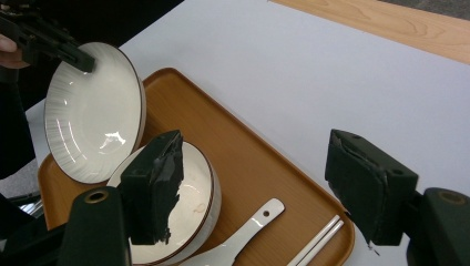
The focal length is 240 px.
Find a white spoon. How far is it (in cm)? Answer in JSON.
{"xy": [272, 210], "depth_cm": 23.4}
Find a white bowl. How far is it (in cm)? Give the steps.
Pixel: (95, 101)
Endpoints: (95, 42), (95, 182)
Span in the image = 182 - 42 = 140 px
Real span: about 18.4 cm
Distance from the camera = focal length * real span / span in the image = 240 * 18.4 / 140 = 31.5 cm
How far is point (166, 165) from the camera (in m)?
0.080
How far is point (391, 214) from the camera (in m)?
0.068
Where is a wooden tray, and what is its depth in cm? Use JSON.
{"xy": [259, 177], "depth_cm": 26.4}
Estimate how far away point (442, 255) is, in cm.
5.0
